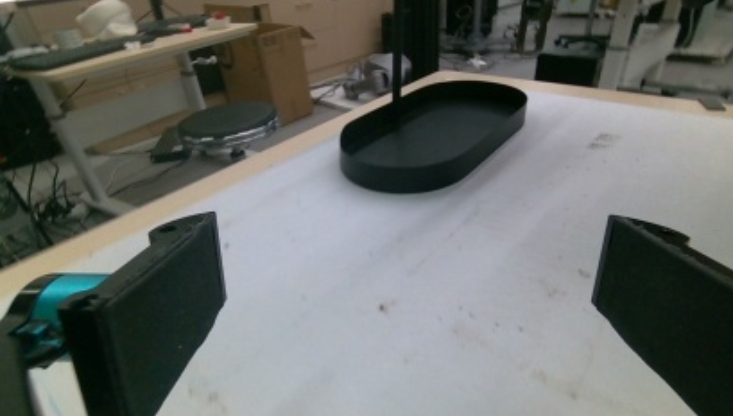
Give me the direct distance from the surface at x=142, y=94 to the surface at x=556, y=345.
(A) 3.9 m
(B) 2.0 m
B
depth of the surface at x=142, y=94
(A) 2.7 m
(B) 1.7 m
B
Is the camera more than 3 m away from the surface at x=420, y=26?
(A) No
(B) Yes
A
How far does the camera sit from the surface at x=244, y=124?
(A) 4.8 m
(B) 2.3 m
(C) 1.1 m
C
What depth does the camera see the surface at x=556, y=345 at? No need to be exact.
0.2 m
